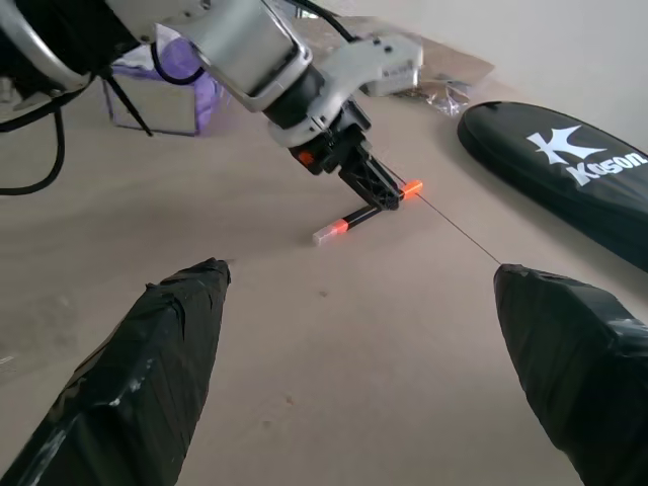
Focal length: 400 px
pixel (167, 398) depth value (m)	0.065
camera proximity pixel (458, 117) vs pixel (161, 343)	pixel (161, 343)
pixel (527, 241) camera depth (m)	0.370
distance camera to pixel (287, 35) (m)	0.250
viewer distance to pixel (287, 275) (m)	0.303
